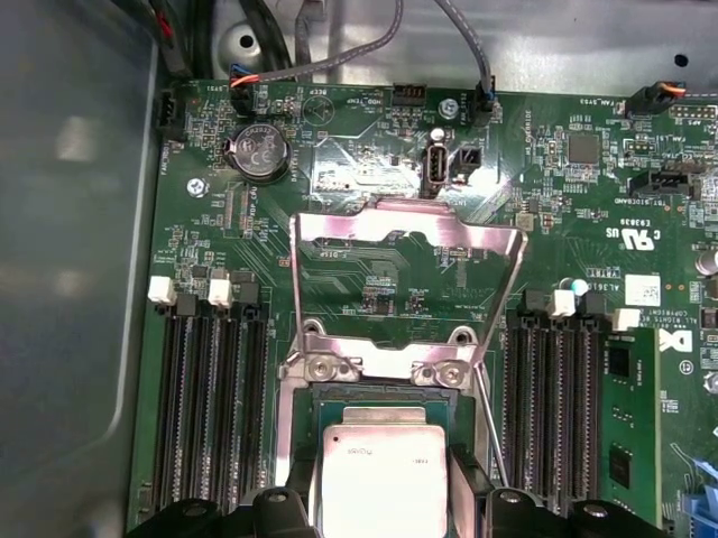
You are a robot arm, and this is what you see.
Q1. Estimate the offset from the camera to the chip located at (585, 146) in centimeters, expressed along x right, y down, z forward.
A1. (8.7, -4.9, 16.9)

